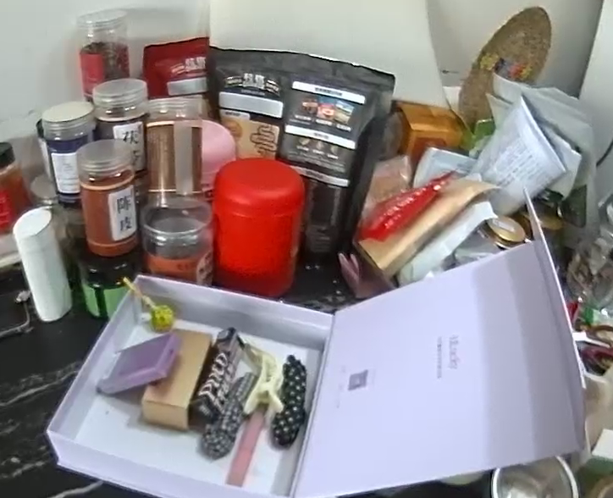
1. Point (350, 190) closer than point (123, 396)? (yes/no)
No.
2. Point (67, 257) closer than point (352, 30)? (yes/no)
Yes.
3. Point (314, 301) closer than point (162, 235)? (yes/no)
No.
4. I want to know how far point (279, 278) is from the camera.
0.619m.
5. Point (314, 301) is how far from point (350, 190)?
0.143m.
